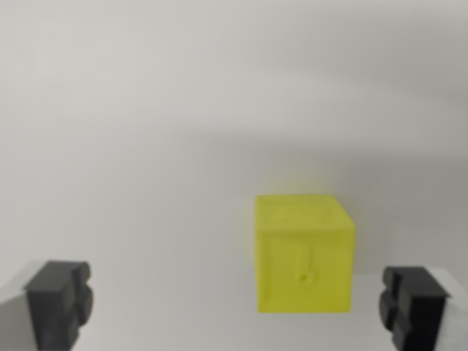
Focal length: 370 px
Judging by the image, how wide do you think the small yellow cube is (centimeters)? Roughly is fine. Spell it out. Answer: five centimetres
